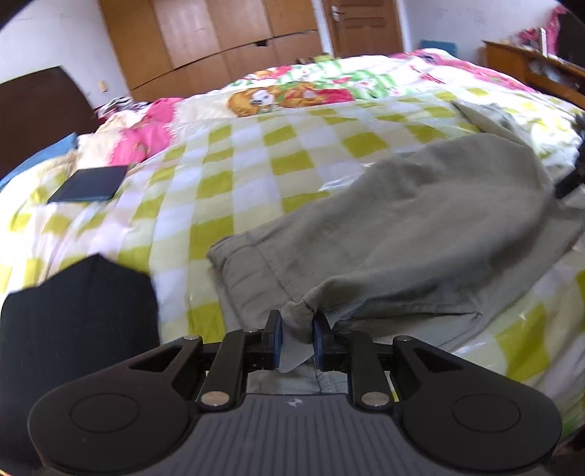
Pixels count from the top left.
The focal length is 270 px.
| sensor-to-dark flat book at (89, 182) distance | 48.2 centimeters. |
| the yellow-checked bedspread at (219, 190) range from camera | 34.9 centimeters. |
| 3D distance between the yellow-checked bedspread at (219, 190) and the dark flat book at (89, 182) | 40.4 centimeters. |
| the spot at (324, 63) z-depth | 93.5 centimeters. |
| dist the spot at (207, 126) to the grey pants at (431, 219) | 55.9 centimeters. |
| the grey pants at (431, 219) vs the spot at (482, 128) farther | The spot at (482, 128). |
| the spot at (361, 288) z-depth | 15.1 centimeters. |
| the spot at (277, 167) distance to camera | 35.8 centimeters. |
